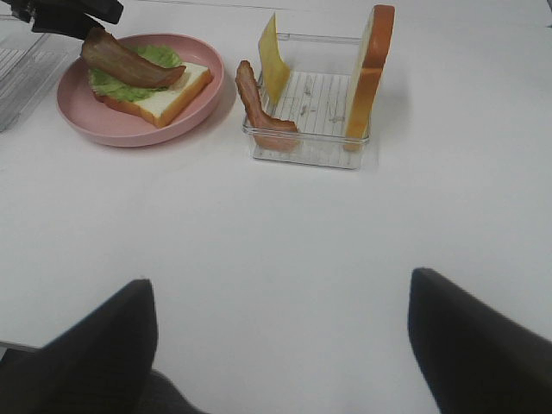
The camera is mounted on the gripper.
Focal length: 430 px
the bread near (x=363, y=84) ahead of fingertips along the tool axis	33 cm
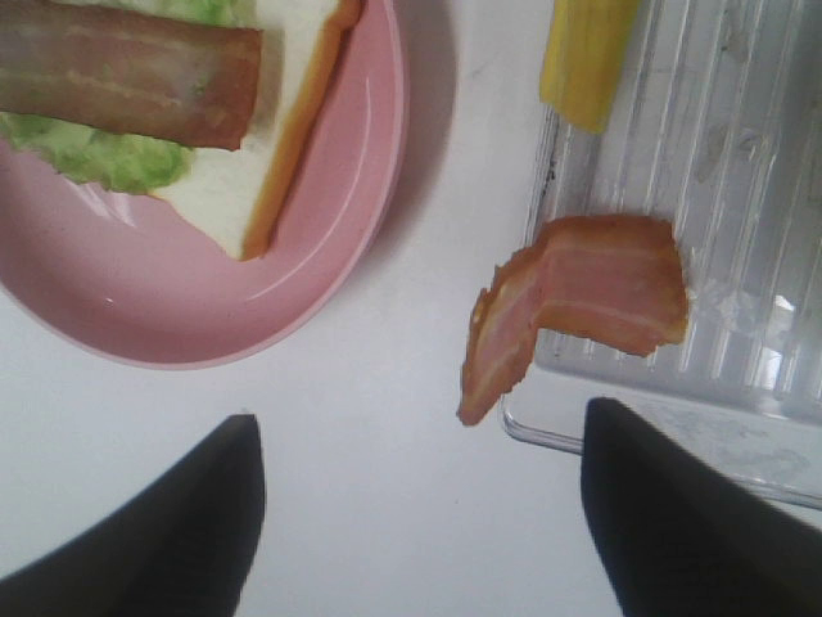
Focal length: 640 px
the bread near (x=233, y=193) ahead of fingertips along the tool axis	13 cm
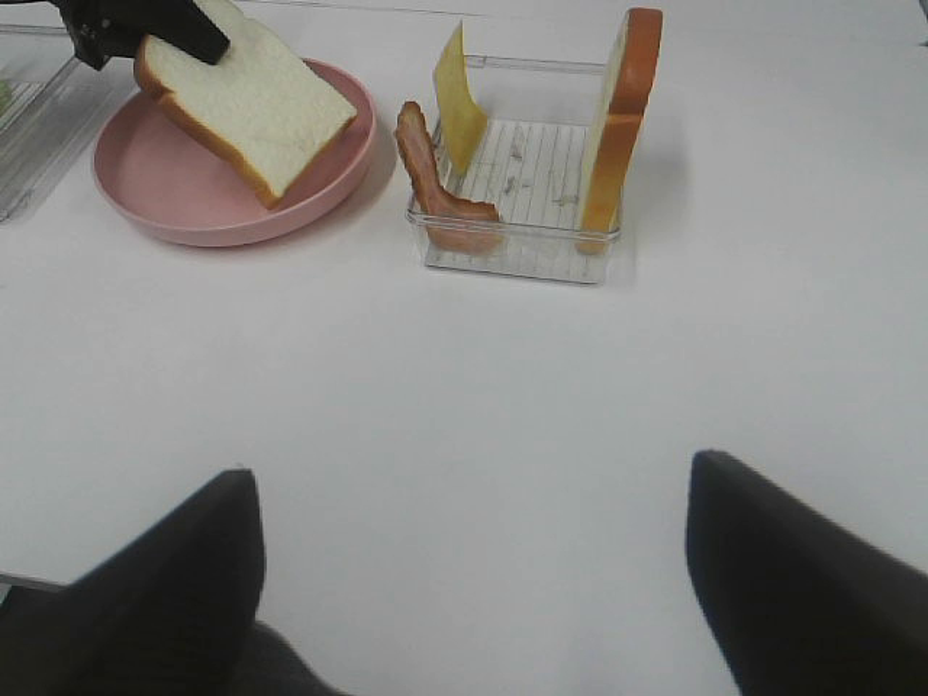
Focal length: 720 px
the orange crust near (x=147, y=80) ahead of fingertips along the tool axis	40 cm
